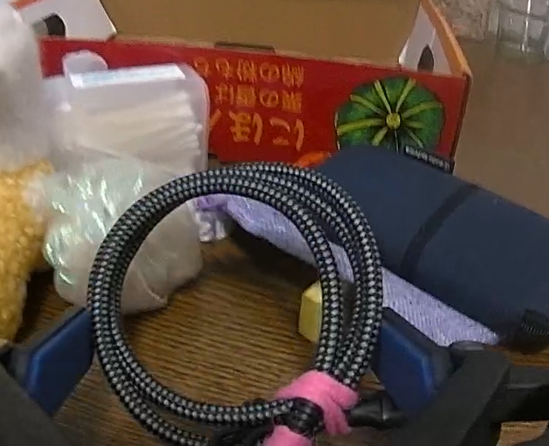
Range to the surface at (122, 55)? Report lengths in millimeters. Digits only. 277
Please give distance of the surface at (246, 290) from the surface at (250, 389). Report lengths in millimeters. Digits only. 51
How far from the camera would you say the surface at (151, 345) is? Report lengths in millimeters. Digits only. 202
